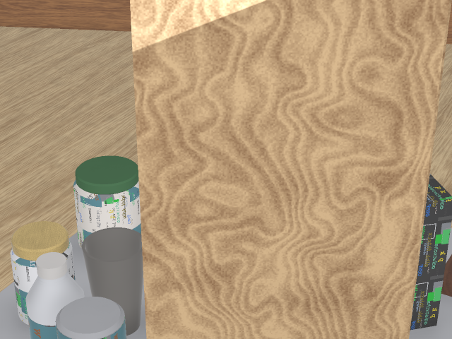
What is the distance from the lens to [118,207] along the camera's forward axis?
112.0 centimetres

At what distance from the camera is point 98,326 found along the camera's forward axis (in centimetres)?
84.2

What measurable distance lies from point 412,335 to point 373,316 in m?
0.20

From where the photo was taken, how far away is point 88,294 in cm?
109.1

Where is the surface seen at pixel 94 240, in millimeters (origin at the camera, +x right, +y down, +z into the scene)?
(-148, 80, 1010)

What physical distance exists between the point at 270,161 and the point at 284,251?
0.303 feet

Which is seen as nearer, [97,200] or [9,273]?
[97,200]

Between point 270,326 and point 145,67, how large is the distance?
28.4cm

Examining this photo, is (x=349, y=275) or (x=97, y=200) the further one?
(x=97, y=200)

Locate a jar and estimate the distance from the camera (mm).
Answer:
(106, 195), 1113 mm

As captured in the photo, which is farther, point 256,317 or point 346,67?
point 256,317

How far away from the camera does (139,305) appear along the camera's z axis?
1016 millimetres

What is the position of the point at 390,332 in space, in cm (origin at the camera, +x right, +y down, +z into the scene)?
(15.7, 15.6, 85.3)

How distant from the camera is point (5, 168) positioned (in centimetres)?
284.0

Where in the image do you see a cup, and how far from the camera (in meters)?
(116,273), 0.967 meters

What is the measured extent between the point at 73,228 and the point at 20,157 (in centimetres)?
49.1

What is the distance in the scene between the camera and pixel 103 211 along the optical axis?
3.671 feet

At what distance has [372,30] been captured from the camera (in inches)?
27.78

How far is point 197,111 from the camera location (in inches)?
28.61
